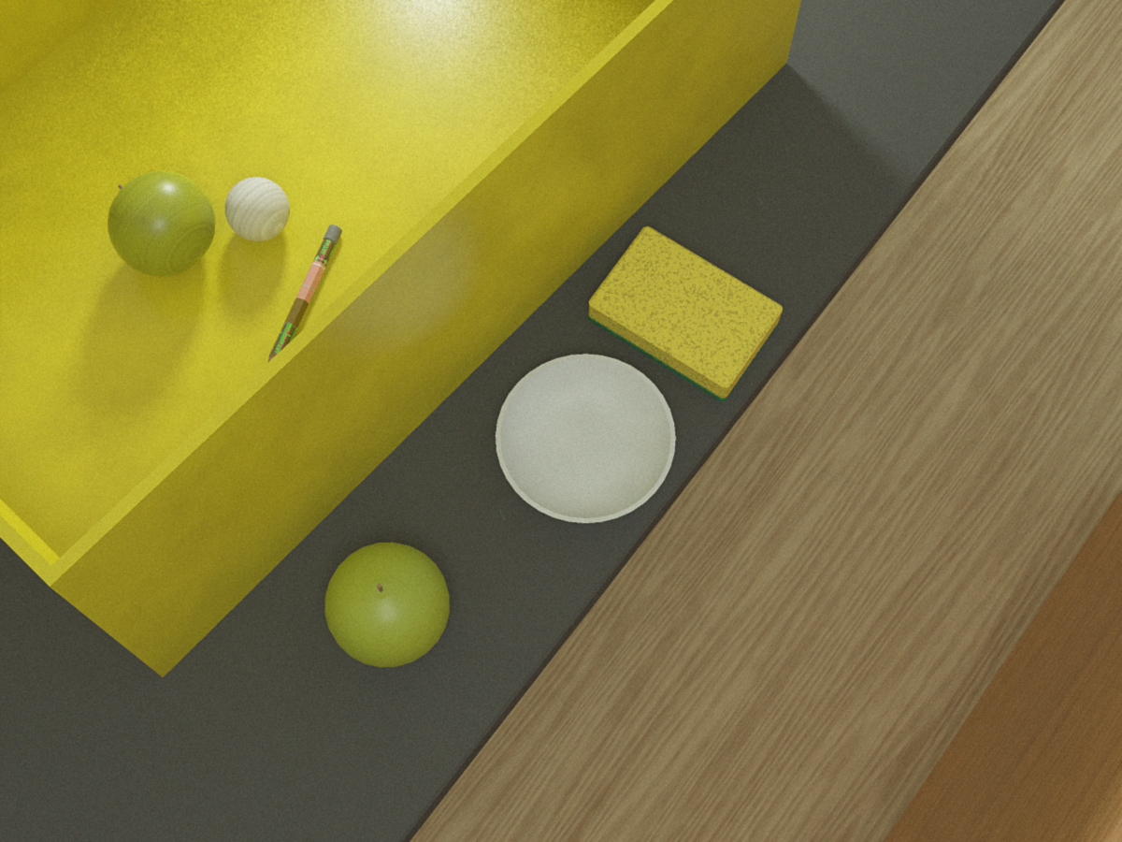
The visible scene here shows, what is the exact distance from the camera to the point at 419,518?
974mm

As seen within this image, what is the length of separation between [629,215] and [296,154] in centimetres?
23.6

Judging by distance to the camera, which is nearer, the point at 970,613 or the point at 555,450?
the point at 555,450

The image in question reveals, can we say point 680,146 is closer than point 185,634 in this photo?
No

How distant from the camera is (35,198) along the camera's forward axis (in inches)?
41.47

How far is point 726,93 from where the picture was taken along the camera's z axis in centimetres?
103.3

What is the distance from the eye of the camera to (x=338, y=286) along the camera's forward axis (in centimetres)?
102.9

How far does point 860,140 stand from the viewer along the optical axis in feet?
3.514

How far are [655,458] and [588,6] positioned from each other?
0.354 m

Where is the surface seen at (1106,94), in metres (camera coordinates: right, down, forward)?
(0.702, -0.420, 1.966)

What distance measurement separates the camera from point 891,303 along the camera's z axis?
186.2 centimetres

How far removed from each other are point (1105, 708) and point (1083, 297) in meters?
0.961

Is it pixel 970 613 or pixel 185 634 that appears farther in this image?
pixel 970 613

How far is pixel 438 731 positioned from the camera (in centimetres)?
92.6

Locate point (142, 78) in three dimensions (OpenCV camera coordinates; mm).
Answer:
(-298, -244, 1088)

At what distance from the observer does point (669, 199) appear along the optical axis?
105.5cm

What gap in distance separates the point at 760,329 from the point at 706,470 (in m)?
0.806
